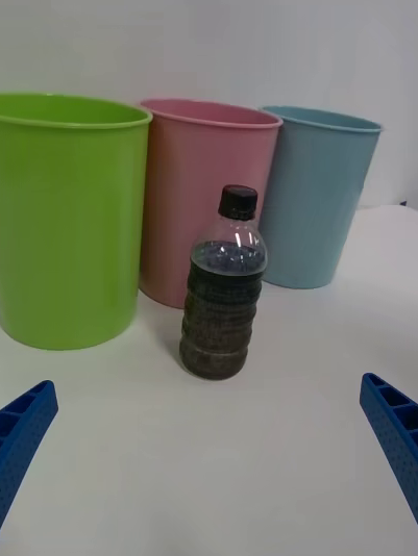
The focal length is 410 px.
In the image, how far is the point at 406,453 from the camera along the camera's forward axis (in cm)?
10.8

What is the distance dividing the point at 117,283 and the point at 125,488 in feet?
0.630

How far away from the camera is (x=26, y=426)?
121 millimetres

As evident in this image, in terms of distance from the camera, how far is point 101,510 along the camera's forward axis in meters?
0.275

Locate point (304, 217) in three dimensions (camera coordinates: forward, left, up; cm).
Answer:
(51.8, -12.2, 7.7)

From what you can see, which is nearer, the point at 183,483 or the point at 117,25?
the point at 183,483

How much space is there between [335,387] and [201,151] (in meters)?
0.268

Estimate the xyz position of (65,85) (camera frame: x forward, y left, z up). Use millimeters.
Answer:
(445, 157, 211)

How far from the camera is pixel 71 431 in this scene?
331 millimetres

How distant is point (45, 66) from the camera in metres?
0.425

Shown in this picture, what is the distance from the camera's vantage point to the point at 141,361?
1.364ft

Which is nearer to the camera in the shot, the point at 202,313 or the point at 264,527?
the point at 264,527

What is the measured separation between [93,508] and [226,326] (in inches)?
6.81

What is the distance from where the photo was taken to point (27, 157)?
0.312 meters

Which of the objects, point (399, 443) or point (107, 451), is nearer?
point (399, 443)

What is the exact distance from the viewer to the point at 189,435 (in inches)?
13.27

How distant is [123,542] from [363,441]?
0.207 metres

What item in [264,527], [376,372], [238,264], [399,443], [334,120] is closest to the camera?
[399,443]

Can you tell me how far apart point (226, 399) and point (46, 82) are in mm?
376

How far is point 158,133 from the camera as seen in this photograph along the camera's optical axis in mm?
411

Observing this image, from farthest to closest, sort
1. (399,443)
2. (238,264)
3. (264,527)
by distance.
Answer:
1. (238,264)
2. (264,527)
3. (399,443)

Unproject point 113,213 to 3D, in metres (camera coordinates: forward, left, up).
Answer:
(0.369, 0.086, 0.058)

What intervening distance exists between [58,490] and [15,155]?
24.7 cm
